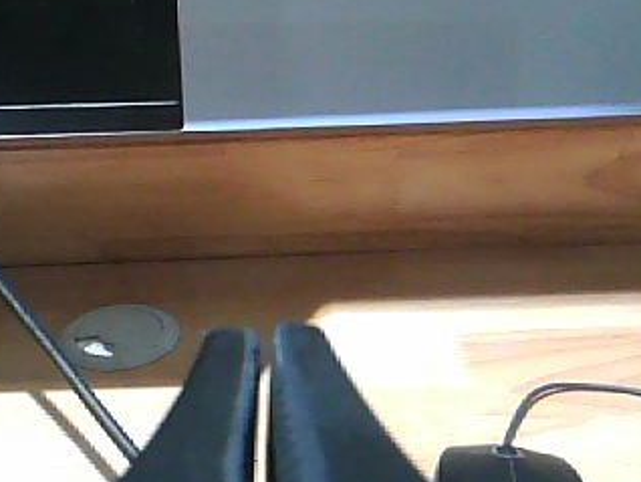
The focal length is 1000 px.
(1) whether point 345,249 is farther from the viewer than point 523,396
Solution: yep
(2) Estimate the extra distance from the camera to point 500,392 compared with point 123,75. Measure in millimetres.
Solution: 114
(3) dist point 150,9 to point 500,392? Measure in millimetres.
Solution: 274
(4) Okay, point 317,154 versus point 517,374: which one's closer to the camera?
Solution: point 517,374
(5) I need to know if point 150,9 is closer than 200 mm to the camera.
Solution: nope
